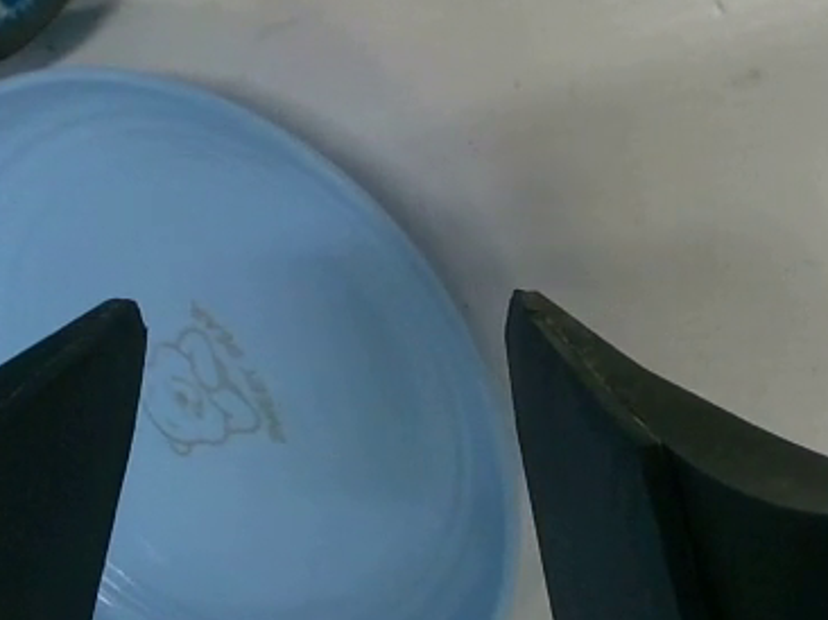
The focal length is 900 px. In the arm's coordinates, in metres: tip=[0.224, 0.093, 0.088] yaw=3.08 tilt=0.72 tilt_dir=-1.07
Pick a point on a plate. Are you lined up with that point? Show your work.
Plate: at (308, 573)
Going straight down, the gripper lands at: (451, 210)
Error right in the picture ≈ -0.041 m
Error up in the picture ≈ -0.113 m
Picture right, in the arm's axes = (cos(yaw), sin(yaw)) = (cos(3.08), sin(3.08)) = (-0.998, 0.062)
Picture up, in the arm's axes = (-sin(yaw), cos(yaw)) = (-0.062, -0.998)
Move = error right · picture right + error up · picture up = -0.041 · (-0.998, 0.062) + (-0.113) · (-0.062, -0.998) = (0.048, 0.110) m
Goal = tip + move = (0.224, 0.093) + (0.048, 0.110) = (0.272, 0.203) m
Distance to move = √(0.048² + 0.110²) = 0.120 m
Lined up (within 0.02 m)? 0.120 ≥ 0.02, so no
